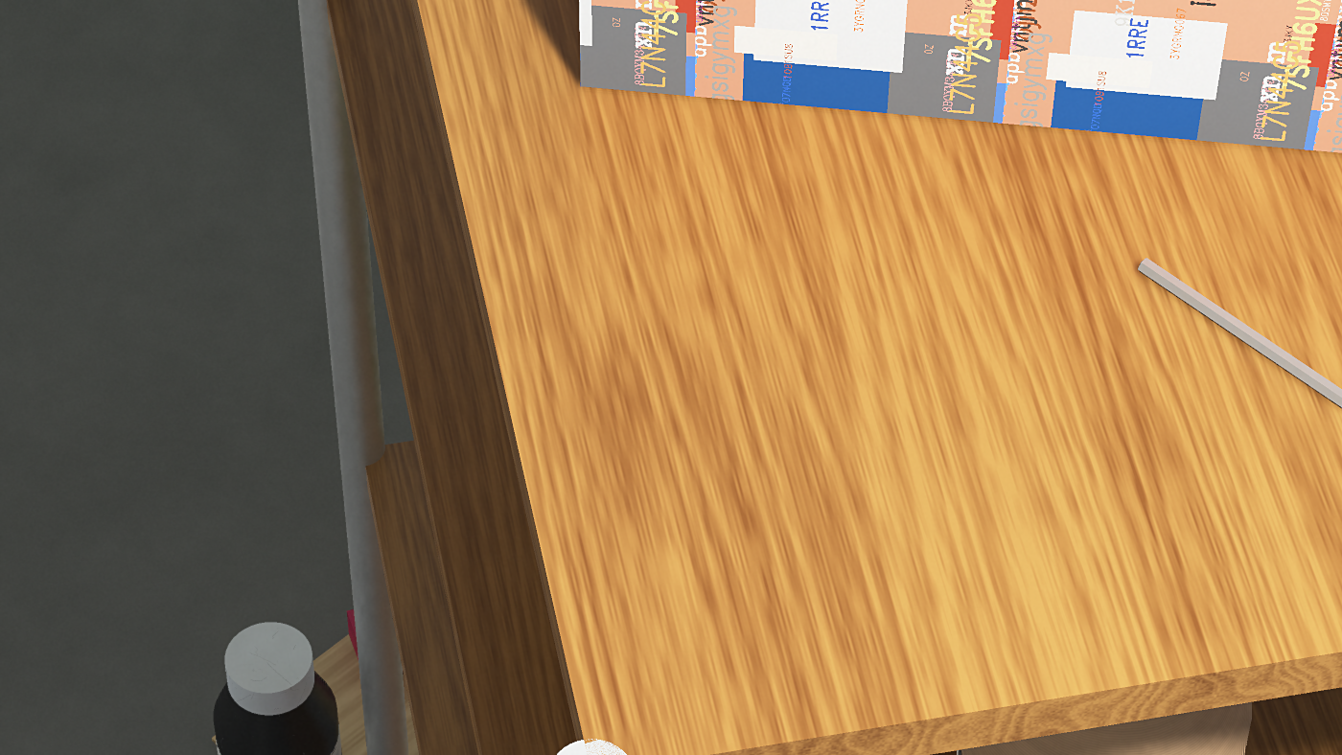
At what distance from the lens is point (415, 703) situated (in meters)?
1.237

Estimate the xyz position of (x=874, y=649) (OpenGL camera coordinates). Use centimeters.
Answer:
(3.6, -4.9, -72.7)

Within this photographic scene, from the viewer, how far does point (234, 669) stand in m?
1.387

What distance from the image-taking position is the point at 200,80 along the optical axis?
171.6 cm

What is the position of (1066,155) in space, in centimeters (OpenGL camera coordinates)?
(7.8, 4.4, -80.4)

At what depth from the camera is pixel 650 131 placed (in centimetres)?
80.7

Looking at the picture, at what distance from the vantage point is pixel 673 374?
767mm

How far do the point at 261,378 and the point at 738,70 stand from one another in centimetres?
82.8

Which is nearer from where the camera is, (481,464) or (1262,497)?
(1262,497)

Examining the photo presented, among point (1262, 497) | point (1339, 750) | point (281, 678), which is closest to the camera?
point (1262, 497)

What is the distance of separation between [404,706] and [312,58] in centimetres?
32.7

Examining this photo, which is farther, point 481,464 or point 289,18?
point 289,18

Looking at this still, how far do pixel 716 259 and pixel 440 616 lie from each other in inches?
19.25

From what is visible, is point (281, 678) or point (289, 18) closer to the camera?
point (281, 678)

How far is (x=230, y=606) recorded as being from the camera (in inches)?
60.65

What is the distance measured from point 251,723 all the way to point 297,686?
2.4 centimetres

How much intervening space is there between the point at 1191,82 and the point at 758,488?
12.4cm

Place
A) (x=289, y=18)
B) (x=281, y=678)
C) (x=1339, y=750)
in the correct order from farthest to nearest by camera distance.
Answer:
1. (x=289, y=18)
2. (x=281, y=678)
3. (x=1339, y=750)

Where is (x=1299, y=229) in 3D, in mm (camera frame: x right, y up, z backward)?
(123, 29, -792)

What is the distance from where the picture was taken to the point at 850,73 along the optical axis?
802 millimetres

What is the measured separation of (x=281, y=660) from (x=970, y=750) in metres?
0.578

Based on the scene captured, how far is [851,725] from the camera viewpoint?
716mm

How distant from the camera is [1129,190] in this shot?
2.618ft
